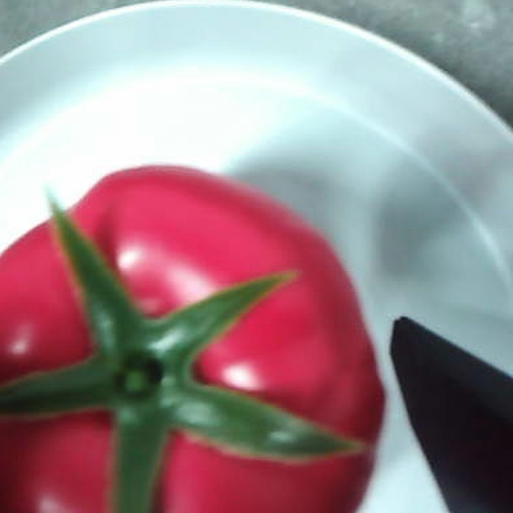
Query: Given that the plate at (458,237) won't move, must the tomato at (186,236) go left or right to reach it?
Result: Right.
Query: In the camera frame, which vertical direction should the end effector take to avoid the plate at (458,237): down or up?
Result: Down.
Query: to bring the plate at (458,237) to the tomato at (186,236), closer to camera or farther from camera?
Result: Closer.
